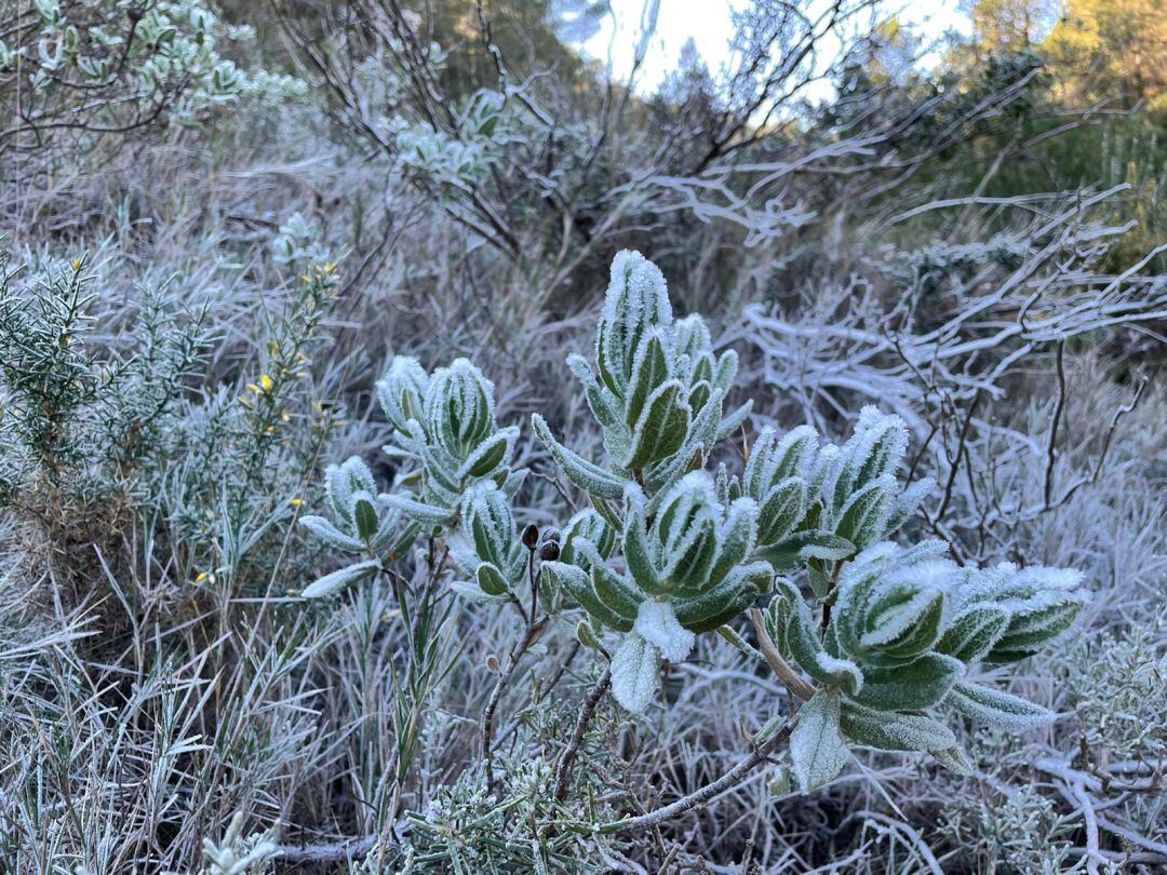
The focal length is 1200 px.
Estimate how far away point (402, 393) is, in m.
0.554
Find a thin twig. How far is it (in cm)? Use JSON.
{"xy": [701, 792], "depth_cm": 45.0}
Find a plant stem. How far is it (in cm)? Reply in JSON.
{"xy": [508, 672], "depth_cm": 49.9}
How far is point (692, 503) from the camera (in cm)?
38.7
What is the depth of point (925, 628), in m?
0.376
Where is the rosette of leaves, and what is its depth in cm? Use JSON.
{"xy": [913, 653], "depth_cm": 38.6}
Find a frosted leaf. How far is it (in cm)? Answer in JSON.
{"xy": [629, 317], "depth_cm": 44.5}
